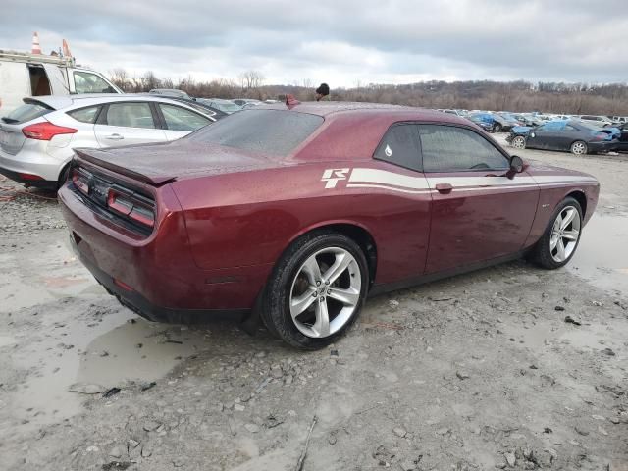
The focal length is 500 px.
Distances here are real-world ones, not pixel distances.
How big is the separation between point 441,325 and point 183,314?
6.08 ft

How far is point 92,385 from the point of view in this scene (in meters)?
2.68

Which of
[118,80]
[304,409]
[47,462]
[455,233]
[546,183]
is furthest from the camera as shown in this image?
[118,80]

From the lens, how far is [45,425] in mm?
2350

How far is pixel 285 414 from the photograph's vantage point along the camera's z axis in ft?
8.23

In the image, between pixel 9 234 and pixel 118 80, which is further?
pixel 118 80

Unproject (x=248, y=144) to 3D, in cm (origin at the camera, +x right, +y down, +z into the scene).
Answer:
(-43, -60, 334)

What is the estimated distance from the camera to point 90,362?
9.51 feet

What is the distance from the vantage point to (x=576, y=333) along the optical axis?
354 centimetres

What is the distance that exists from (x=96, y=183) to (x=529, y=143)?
812 inches

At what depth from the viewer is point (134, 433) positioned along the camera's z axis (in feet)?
7.60

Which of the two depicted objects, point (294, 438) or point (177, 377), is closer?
point (294, 438)

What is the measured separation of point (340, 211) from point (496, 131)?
3571cm

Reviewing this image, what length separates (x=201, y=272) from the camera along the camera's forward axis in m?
2.53

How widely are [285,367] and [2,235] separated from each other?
399cm

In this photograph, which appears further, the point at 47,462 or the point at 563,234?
the point at 563,234

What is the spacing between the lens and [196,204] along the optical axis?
2.43 m

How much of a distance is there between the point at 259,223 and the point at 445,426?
53.9 inches

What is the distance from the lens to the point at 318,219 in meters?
2.87

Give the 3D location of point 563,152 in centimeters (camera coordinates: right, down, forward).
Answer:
(980, -326, 1977)

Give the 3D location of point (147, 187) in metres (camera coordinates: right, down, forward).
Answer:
(-0.82, -0.23, 2.48)

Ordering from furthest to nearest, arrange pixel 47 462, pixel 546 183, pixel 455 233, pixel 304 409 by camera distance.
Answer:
pixel 546 183 → pixel 455 233 → pixel 304 409 → pixel 47 462

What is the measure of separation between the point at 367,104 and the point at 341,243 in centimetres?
139
